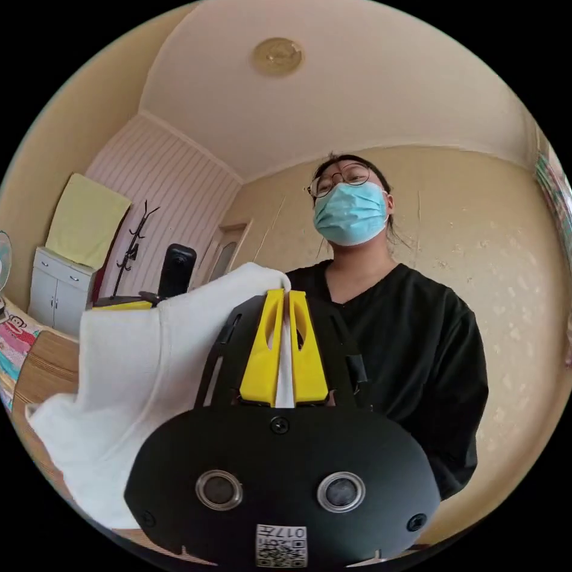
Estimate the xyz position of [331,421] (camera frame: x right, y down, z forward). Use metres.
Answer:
(0.015, 0.045, 0.044)

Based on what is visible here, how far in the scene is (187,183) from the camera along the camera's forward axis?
2111 mm

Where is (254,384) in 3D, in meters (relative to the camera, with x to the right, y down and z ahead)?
(-0.013, 0.041, 0.063)

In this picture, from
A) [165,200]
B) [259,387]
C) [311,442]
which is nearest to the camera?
[311,442]

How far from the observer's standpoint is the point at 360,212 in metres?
0.281

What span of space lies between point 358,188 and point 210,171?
119.05 inches

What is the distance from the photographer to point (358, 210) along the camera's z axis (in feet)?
0.920

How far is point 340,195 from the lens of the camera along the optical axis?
11.30 inches

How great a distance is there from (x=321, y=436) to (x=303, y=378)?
2.7 cm

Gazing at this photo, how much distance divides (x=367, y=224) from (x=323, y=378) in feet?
0.984

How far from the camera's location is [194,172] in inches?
84.48

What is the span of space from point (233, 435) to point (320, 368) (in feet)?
0.147

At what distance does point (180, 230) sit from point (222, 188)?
1.028 meters

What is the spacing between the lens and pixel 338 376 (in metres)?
0.065

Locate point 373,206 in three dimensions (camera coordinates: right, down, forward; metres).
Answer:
(0.165, -0.152, 0.278)

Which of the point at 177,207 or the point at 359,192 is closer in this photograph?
the point at 359,192

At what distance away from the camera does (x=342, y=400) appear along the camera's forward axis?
0.056m

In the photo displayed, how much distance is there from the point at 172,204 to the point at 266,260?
5.915 feet

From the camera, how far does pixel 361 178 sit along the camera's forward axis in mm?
284

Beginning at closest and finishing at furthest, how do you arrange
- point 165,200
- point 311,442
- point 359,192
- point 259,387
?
point 311,442
point 259,387
point 359,192
point 165,200

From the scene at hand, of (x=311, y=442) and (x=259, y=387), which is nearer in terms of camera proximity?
(x=311, y=442)

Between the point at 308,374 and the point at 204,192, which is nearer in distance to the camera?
the point at 308,374

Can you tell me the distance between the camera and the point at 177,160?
6.201 ft
